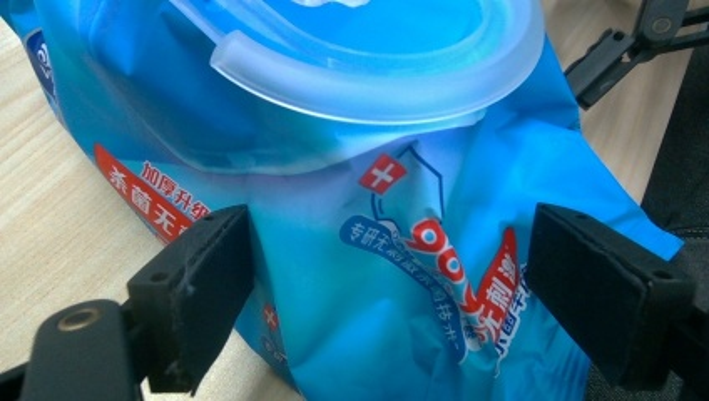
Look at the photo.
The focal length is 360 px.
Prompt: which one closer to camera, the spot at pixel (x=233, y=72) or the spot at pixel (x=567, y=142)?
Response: The spot at pixel (x=233, y=72).

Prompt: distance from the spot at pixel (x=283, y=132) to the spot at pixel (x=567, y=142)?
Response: Around 3.7 inches.

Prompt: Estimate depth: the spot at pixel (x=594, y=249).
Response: Around 2.8 inches.

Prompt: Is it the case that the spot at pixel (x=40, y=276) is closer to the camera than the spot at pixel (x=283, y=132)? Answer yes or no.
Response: No.

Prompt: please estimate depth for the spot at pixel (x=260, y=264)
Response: Around 3.3 inches.

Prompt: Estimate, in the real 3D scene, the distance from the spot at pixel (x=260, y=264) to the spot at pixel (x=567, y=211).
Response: Around 2.8 inches.

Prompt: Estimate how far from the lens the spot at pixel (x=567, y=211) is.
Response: Around 3.3 inches.

